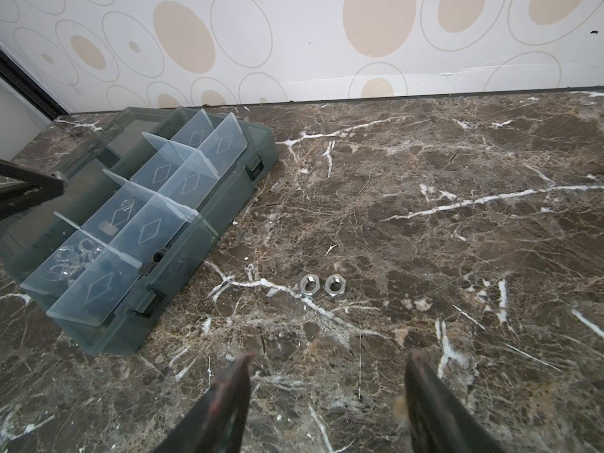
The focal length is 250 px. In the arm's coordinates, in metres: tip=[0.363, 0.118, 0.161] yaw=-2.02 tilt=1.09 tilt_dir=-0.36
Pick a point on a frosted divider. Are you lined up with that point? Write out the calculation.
Frosted divider: pixel (192, 134)
Going straight down, the gripper lands at: (356, 398)
Gap right in the picture: about -0.225 m
Gap up in the picture: about 0.310 m
Picture right, in the arm's axes = (cos(yaw), sin(yaw)) = (cos(-2.02), sin(-2.02)) = (-0.434, -0.901)
Picture up, in the arm's axes = (-sin(yaw), cos(yaw)) = (0.901, -0.434)
Move = gap right * picture right + gap up * picture up = -0.225 * (-0.434, -0.901) + 0.310 * (0.901, -0.434) = (0.377, 0.068) m
New position = tip + move = (0.363, 0.118) + (0.377, 0.068) = (0.740, 0.186) m
Distance to move = sqrt(0.377^2 + 0.068^2) = 0.383 m
Lined up (within 0.02 m)? 0.383 >= 0.02, so no
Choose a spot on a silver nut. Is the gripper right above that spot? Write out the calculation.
Silver nut: pixel (336, 284)
Going straight down, the gripper lands at: (356, 398)
Gap right in the picture: about -0.016 m
Gap up in the picture: about 0.095 m
Picture right, in the arm's axes = (cos(yaw), sin(yaw)) = (cos(-2.02), sin(-2.02)) = (-0.434, -0.901)
Picture up, in the arm's axes = (-sin(yaw), cos(yaw)) = (0.901, -0.434)
Move = gap right * picture right + gap up * picture up = -0.016 * (-0.434, -0.901) + 0.095 * (0.901, -0.434) = (0.093, -0.027) m
New position = tip + move = (0.363, 0.118) + (0.093, -0.027) = (0.456, 0.091) m
Distance to move = sqrt(0.093^2 + (-0.027)^2) = 0.097 m
Lined up (within 0.02 m)? 0.097 >= 0.02, so no
